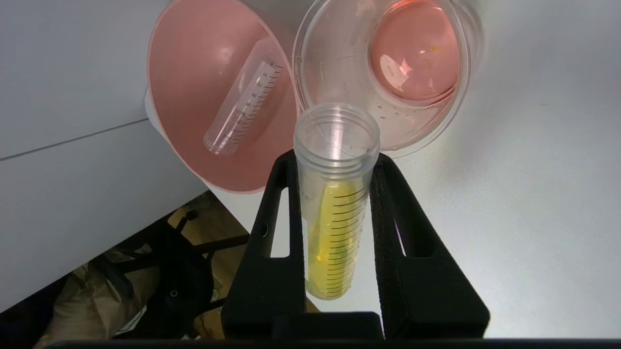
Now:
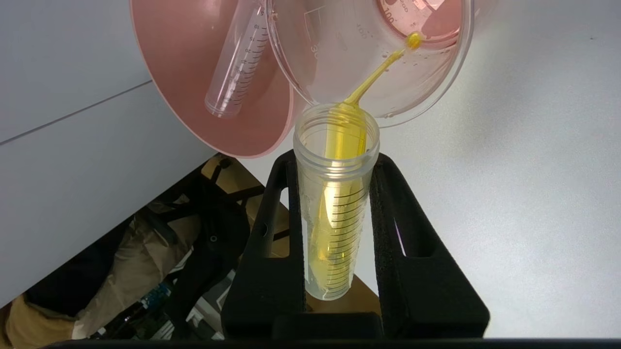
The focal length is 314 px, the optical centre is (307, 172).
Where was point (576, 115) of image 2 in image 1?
[537, 167]
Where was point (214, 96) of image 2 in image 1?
[214, 134]
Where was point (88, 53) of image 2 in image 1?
[89, 86]
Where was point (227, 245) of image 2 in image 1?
[187, 302]
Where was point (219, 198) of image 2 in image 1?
[184, 249]
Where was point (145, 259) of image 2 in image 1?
[92, 316]
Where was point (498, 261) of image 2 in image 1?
hidden
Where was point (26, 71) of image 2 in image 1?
[26, 96]
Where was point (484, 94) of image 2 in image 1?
[461, 146]
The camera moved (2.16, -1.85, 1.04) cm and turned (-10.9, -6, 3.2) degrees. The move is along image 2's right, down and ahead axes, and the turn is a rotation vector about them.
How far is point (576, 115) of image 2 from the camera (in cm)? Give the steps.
In image 1: (537, 167)
Lens distortion: small
Corrected for the turn = (537, 167) rotated by (10.9, 6, -3.2) degrees = (597, 88)
Shift in y = 88 - 115 = -27 px
Pixels from centre = 88 - 172 = -84 px
Depth = (focal length * move down - pixels from centre * move ahead) / shift = (314 * (-1.85) - (-84) * 1.04) / (-27) = (-580.9 - (-87.36)) / (-27) = -493.54 / (-27) = 18.3 cm
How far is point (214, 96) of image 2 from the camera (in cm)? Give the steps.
In image 1: (214, 134)
Lens distortion: small
Corrected for the turn = (214, 134) rotated by (10.9, 6, -3.2) degrees = (242, 78)
Shift in x = 242 - 214 = 28 px
Pixels from centre = 242 - 307 = -65 px
Depth = (focal length * move right - pixels from centre * move ahead) / shift = (314 * 2.16 - (-65) * 1.04) / 28 = (678.24 - (-67.6)) / 28 = 745.84 / 28 = 26.6 cm
